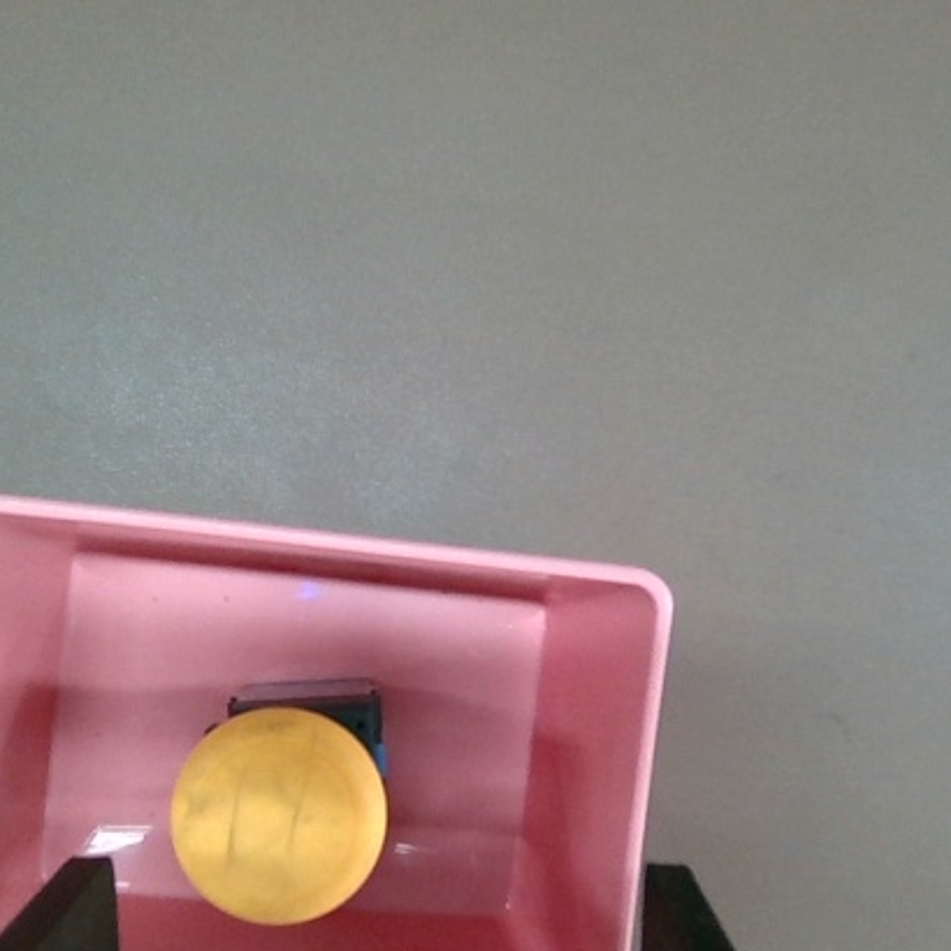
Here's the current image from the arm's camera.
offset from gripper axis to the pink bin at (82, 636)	3.3 inches to the left, 1.3 inches up
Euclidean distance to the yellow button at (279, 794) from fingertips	1.1 inches
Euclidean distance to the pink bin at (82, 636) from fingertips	4.5 inches
